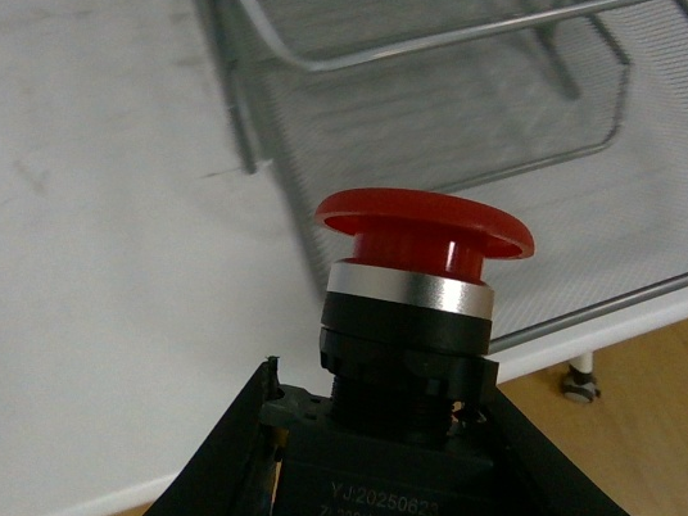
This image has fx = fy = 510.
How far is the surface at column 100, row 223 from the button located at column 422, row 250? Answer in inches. 12.9 inches
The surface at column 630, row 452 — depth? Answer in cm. 105.6 centimeters
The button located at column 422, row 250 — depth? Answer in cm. 7.9 centimeters
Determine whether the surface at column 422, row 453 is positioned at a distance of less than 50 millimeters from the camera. no
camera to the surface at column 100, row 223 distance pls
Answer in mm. 350 millimeters
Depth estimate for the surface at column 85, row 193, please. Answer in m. 0.361 meters
